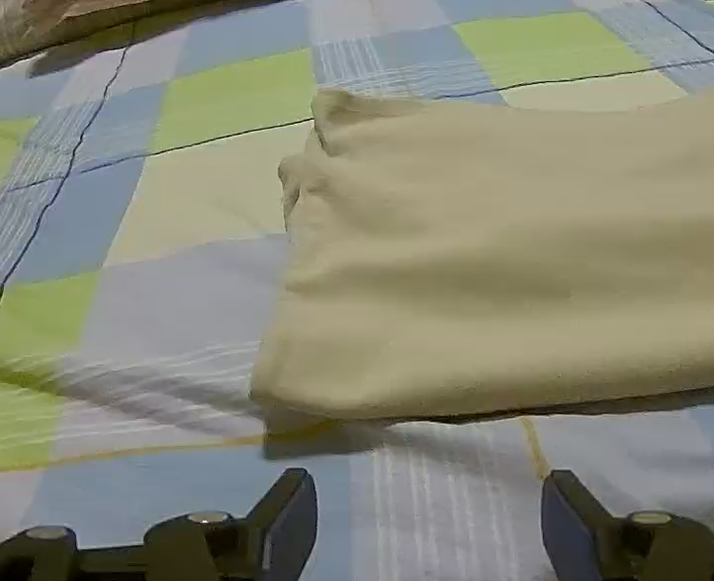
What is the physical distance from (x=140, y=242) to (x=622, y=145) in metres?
0.306

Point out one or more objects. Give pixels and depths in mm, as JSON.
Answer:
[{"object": "cream-coloured folded cloth garment", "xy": [627, 252], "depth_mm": 332}]

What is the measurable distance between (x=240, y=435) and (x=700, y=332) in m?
0.205

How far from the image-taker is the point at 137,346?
38.3cm

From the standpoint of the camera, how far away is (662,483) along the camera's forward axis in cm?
25.5

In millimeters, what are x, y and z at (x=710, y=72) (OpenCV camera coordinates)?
(293, -187, 556)

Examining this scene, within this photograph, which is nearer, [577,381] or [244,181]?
[577,381]

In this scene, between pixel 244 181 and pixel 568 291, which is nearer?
pixel 568 291

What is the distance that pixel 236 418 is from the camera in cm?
32.9

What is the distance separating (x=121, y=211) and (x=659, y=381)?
1.257 feet

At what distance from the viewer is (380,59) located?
2.151 feet

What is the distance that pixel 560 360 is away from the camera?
298 mm

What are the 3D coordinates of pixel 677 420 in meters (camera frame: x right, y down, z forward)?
(0.128, 0.052, 0.275)

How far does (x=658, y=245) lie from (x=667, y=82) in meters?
0.287

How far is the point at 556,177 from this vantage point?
0.383 meters

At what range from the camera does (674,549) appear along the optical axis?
86mm

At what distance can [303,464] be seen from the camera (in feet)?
0.987

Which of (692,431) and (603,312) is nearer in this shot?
(692,431)
